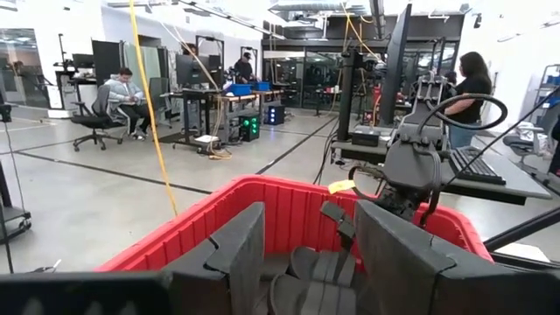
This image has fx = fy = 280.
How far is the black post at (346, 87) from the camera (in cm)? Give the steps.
True size ≈ 37.8 cm
Opposite edges: (341, 140), (350, 50)
Size in the image = √((350 - 341)² + (140 - 50)²) = 90 px
Distance = focal length · true size / size in the image = 280 · 37.8 / 90 = 117.6 cm
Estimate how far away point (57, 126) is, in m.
4.966
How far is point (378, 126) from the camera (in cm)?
132.9
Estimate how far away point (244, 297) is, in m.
0.072
